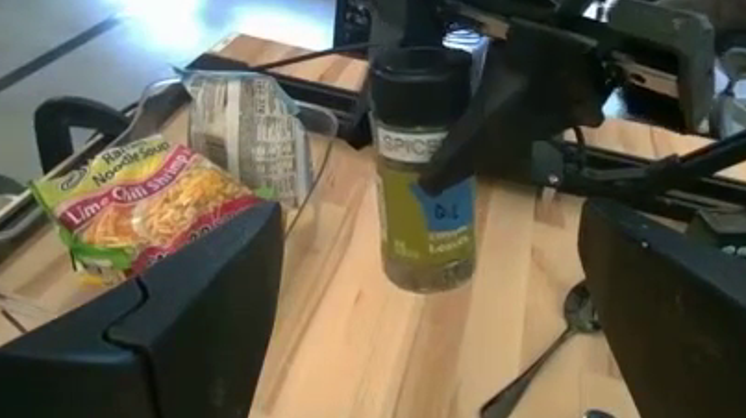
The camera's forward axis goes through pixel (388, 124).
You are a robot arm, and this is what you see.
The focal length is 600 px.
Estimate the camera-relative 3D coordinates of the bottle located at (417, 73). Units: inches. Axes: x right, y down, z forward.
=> (0.5, -0.8, 9.4)
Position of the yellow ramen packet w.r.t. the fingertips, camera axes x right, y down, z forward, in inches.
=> (-6.9, 1.2, 12.1)
